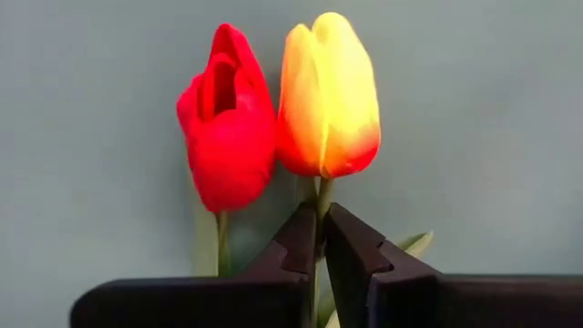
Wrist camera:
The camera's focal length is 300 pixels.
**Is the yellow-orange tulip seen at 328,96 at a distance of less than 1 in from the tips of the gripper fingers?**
nope

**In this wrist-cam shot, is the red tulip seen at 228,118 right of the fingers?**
nope

